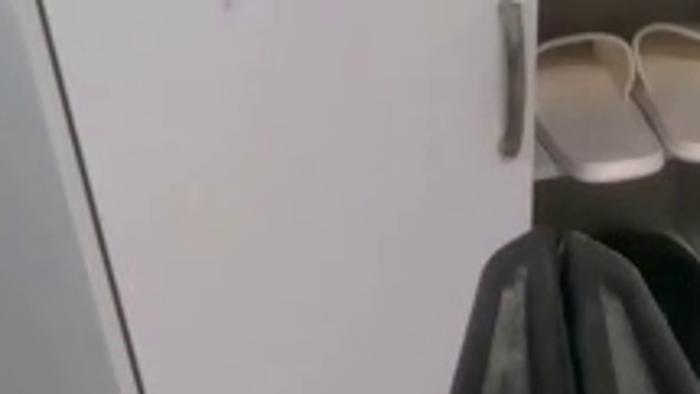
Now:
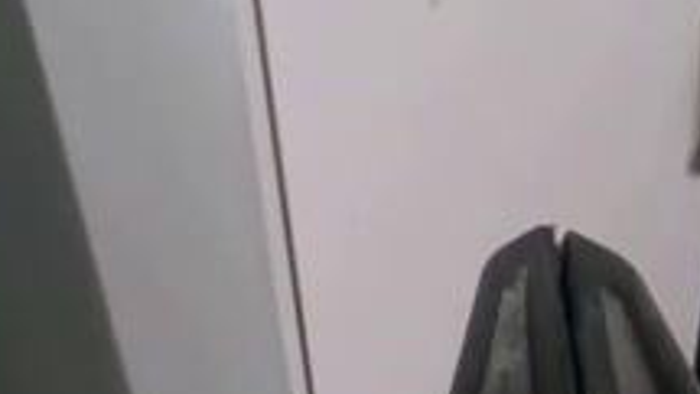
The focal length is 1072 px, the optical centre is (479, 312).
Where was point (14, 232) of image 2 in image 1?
out of view
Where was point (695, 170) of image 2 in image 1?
[505, 154]
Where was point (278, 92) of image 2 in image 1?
[74, 105]
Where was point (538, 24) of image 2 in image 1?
[334, 20]
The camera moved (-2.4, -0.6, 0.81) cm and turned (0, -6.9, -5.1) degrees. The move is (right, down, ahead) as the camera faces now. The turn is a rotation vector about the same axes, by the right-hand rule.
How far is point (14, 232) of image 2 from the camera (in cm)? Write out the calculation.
In image 1: out of view, so can't triangulate
Depth ≈ 70.0 cm
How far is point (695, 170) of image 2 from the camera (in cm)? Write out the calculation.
In image 1: (505, 154)
Lens distortion: small
With the camera's turn undone = (505, 154) rotated by (0, 6.9, 5.1) degrees = (649, 161)
Disparity in x = 649 − 695 = -46 px
Pixels from centre = 649 − 479 = 170 px
Depth = (focal length × move right − pixels from centre × move ahead) / disparity = (1072 × (-2.4) − 170 × 0.81) / (-46) = (-2572.8 − 137.7) / (-46) = -2710.5 / (-46) = 58.9 cm
